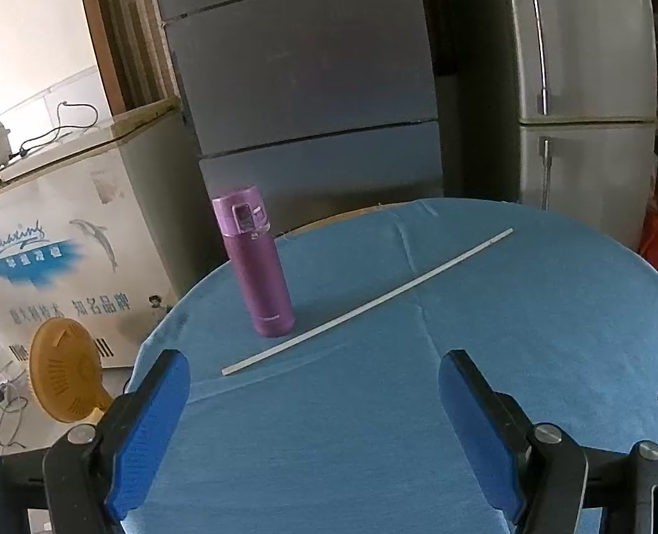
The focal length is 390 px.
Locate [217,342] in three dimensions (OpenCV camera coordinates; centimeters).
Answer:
(-16.9, 11.7, 57.9)

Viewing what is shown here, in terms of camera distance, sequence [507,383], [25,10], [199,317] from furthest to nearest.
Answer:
[25,10] > [199,317] > [507,383]

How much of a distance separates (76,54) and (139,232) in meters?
0.997

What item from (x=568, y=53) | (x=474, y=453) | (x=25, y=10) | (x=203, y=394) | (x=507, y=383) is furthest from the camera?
(x=25, y=10)

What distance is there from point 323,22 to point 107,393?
49.31 inches

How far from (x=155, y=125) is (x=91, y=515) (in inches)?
50.72

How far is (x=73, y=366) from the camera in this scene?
98.5 cm

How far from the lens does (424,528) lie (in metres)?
0.306

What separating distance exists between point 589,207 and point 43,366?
64.26 inches

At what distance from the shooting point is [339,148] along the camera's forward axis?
0.867m

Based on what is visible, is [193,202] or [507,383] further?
[193,202]

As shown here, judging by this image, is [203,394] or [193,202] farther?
[193,202]

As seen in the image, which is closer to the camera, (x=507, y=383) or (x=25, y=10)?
(x=507, y=383)

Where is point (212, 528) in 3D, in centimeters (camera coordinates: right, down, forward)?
(-11.7, 27.4, 33.0)

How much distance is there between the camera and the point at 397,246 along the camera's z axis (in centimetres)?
72.8

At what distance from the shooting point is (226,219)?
46.4 cm

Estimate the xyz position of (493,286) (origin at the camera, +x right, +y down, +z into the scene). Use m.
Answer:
(0.258, 0.032, 0.582)

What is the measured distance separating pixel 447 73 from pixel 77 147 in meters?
1.335

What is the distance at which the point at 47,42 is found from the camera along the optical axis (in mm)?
1197

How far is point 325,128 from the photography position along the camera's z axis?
84.1 cm

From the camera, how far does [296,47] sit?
0.736 m

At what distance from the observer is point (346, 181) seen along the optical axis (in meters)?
0.912

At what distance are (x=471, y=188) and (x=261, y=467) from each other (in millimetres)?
1335
